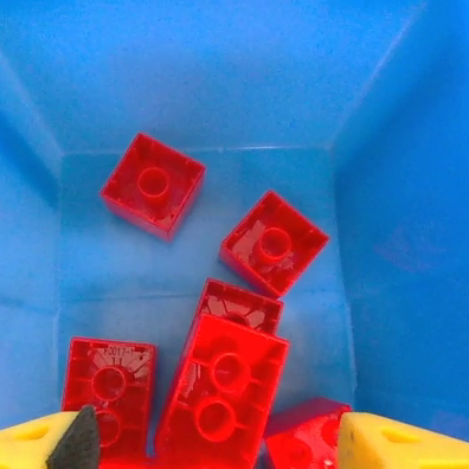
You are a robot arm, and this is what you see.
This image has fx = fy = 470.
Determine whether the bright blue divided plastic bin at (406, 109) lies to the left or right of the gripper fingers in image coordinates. right
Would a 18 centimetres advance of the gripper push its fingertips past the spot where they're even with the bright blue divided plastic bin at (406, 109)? yep
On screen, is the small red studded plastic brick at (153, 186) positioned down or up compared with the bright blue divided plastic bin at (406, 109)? down
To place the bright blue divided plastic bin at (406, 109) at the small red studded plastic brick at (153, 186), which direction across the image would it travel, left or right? left
